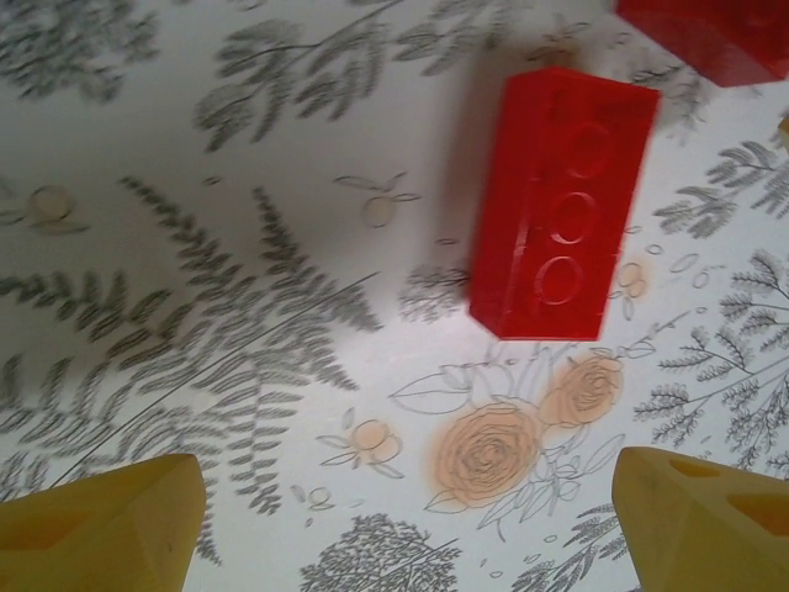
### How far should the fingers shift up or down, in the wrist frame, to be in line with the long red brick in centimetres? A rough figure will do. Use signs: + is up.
+4

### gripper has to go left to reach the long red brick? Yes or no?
No

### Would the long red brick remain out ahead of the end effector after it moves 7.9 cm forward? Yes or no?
No

